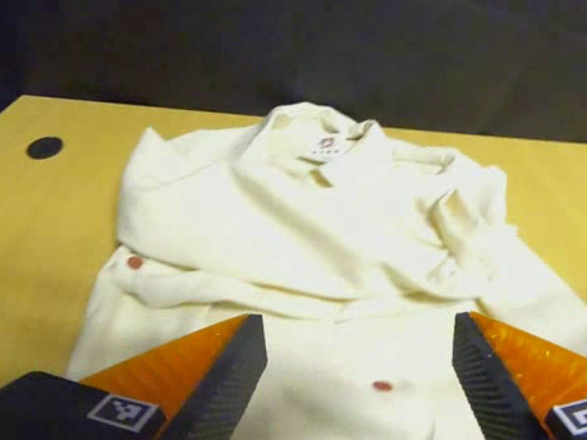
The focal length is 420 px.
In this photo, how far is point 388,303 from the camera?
31.7 centimetres

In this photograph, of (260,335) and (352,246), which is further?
(352,246)

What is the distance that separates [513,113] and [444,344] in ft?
1.34

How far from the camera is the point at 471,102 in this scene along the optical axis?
504 millimetres

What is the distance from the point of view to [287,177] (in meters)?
0.36

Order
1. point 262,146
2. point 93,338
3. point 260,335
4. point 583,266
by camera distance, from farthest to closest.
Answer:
point 262,146 > point 583,266 > point 93,338 > point 260,335

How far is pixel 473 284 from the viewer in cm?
31.2

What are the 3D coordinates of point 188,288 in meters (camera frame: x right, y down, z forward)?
(-0.080, 0.061, 0.303)

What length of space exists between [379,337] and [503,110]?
420 mm

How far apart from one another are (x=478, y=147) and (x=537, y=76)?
0.15 m

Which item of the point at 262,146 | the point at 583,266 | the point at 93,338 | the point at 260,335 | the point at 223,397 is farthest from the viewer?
the point at 262,146

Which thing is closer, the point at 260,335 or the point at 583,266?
the point at 260,335

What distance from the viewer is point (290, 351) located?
0.929 feet

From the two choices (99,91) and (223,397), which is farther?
(99,91)

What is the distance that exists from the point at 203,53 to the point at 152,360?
44.0 centimetres

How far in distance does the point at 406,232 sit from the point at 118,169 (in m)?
0.32

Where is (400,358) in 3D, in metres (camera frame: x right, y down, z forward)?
(0.074, 0.121, 0.285)

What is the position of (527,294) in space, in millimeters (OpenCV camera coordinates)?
(198, 85, 313)

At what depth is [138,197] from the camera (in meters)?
0.34

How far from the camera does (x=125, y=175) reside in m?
0.37

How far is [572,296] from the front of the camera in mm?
311

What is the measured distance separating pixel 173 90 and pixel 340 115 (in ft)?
0.76

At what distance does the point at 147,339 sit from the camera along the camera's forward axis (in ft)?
0.95
